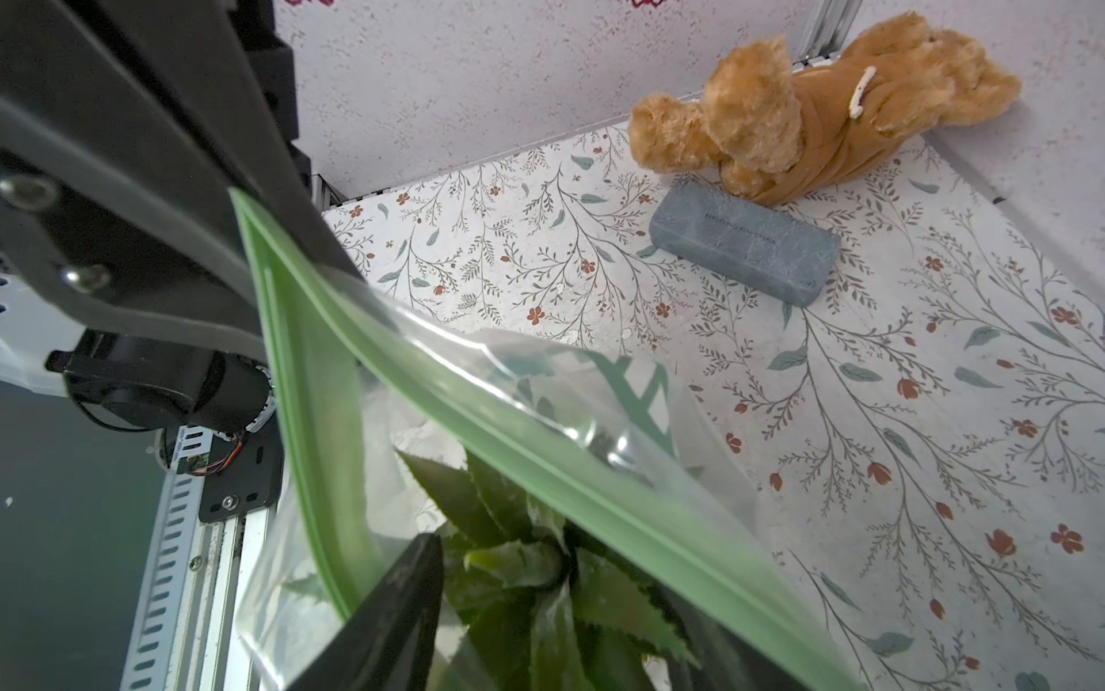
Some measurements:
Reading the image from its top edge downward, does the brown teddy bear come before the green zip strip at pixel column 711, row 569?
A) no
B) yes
B
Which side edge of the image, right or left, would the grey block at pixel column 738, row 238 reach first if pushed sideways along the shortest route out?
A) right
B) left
A
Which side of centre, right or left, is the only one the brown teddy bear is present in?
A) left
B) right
B
